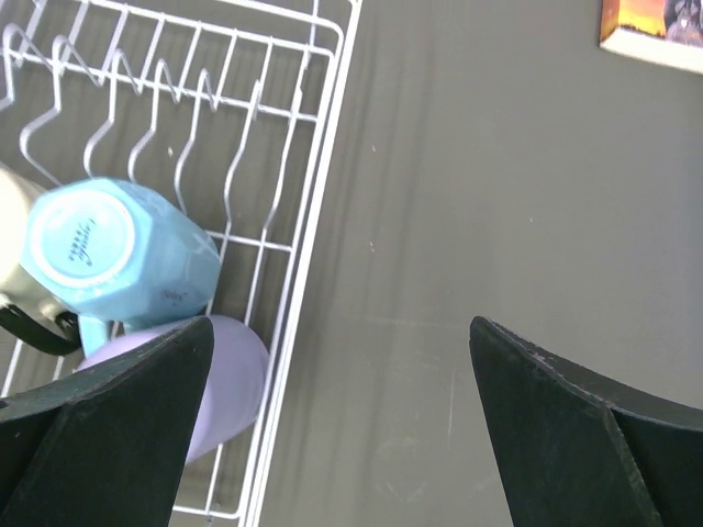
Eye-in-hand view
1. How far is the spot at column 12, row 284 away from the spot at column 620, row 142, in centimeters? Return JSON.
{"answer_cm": 47.6}
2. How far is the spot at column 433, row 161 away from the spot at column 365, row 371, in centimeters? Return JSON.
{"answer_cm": 18.5}
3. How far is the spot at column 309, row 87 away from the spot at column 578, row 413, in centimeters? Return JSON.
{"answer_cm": 34.5}
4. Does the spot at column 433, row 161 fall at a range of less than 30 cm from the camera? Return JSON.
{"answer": false}
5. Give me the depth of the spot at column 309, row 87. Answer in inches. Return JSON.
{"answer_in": 14.3}
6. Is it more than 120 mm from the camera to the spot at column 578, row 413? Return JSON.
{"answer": false}
